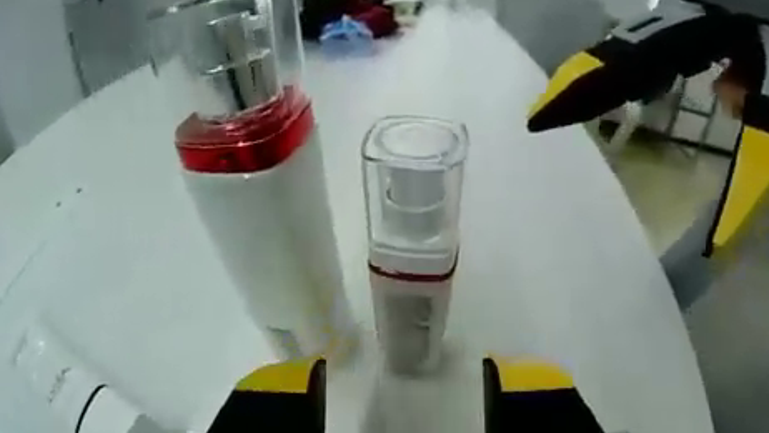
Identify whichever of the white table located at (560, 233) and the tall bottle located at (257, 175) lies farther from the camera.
The white table.
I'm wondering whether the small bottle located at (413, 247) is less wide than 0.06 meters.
Yes.
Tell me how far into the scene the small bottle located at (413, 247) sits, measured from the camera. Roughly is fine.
10 centimeters.
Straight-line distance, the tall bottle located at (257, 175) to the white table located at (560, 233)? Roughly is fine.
22 centimeters.
